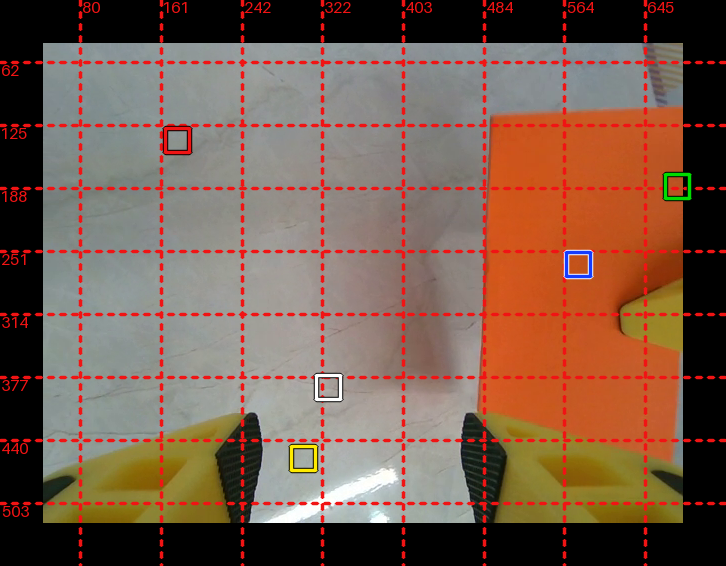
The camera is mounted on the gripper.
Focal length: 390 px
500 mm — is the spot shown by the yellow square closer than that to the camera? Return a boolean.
true
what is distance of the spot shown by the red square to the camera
245 mm
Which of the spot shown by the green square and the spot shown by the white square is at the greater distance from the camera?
the spot shown by the white square
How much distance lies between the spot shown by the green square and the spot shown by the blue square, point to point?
58 mm
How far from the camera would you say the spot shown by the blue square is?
197 mm
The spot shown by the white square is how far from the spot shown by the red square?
188 mm
